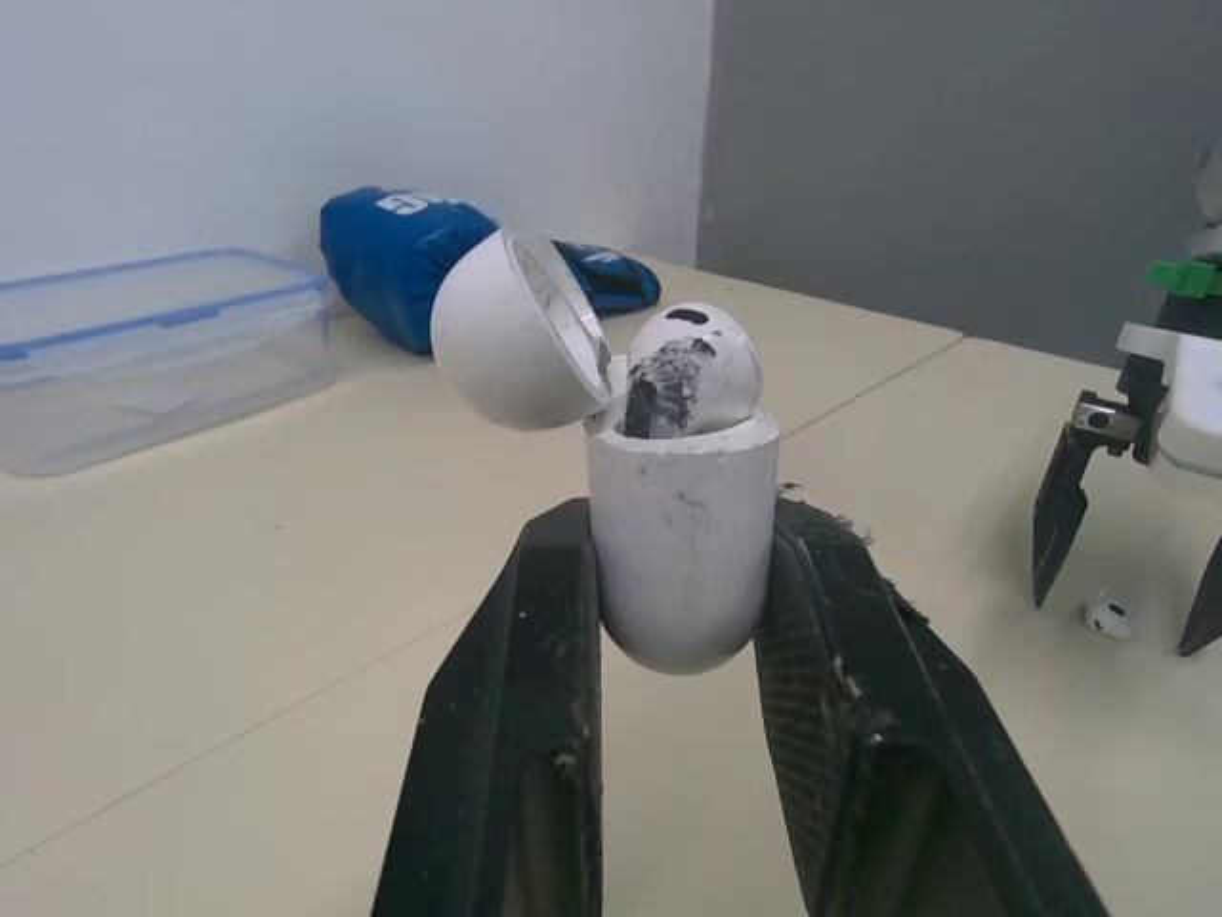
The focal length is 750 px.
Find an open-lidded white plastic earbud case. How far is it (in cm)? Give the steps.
Location: (680, 507)
Endpoints: (501, 231), (755, 624)
Size in the image = sqrt((755 - 501)**2 + (624 - 231)**2) = 468 px
True size ~ 4.8 cm
Depth = focal length * true size / size in the image = 750 * 4.8 / 468 = 7.7 cm
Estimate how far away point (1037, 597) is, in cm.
31.0
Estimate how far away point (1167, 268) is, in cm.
25.6
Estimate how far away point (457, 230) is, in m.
0.551
